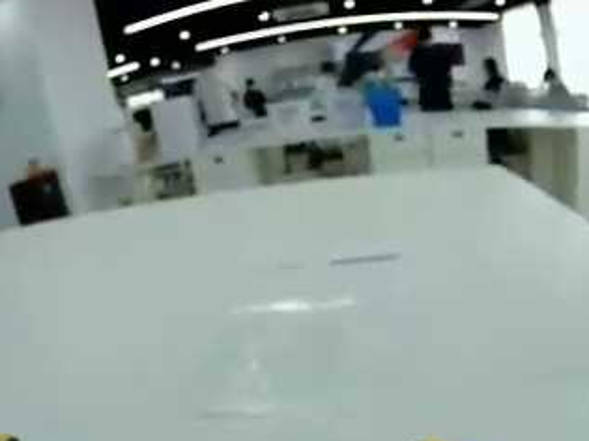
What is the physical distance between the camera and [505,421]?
29.0 centimetres

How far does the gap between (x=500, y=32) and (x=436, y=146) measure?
4612 mm

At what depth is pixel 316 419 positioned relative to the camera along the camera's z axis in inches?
13.13

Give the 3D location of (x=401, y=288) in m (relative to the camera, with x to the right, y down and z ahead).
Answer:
(0.155, 0.094, 0.550)

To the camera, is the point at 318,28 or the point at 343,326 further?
the point at 318,28

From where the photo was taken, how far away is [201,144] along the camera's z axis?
2.577 meters

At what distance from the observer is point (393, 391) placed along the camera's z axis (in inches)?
14.05

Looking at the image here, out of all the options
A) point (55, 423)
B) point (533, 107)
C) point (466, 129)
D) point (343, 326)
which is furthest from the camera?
point (533, 107)

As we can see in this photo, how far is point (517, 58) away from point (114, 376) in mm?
6490

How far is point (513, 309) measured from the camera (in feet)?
1.485

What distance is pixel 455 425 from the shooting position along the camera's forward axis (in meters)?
0.300

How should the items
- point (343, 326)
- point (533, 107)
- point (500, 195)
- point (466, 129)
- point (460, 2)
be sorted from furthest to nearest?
point (460, 2) → point (533, 107) → point (466, 129) → point (500, 195) → point (343, 326)

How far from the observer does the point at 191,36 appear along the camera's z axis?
5.140m

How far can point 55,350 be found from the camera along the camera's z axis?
1.560 ft

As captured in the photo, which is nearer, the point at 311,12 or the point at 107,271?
the point at 107,271

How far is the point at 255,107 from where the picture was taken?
5067mm

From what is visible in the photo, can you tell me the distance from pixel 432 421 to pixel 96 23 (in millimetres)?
3407

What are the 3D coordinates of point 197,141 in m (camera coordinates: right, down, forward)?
(-0.604, -0.513, 2.433)

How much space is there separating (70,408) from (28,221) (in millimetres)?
2441

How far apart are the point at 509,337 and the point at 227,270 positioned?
1.566 feet

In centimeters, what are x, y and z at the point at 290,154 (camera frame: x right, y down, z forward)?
(-2.9, -75.6, 449.4)

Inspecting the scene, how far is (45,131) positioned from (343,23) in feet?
15.174

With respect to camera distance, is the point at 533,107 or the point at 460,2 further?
the point at 460,2
